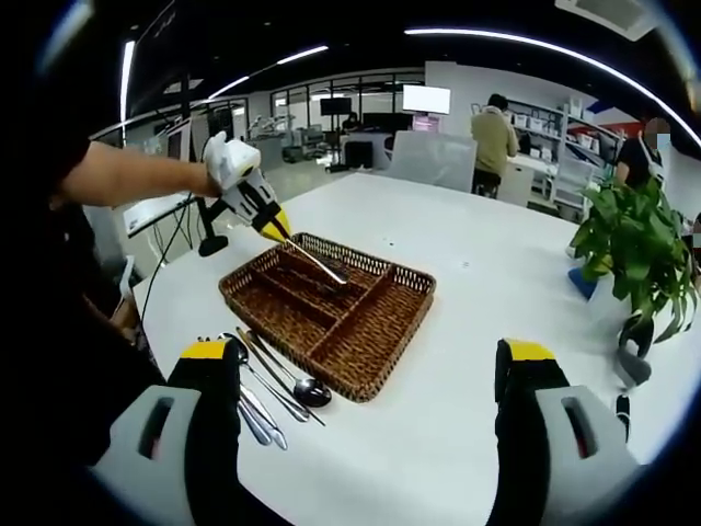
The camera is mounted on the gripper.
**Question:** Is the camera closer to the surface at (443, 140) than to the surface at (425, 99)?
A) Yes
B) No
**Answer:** A

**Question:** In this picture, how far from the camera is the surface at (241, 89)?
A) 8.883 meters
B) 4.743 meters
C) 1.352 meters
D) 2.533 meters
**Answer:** B

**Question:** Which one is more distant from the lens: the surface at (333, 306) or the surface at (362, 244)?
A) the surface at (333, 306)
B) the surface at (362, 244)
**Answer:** B

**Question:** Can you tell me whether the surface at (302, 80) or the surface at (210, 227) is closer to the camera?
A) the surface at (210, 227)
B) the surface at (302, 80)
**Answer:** A

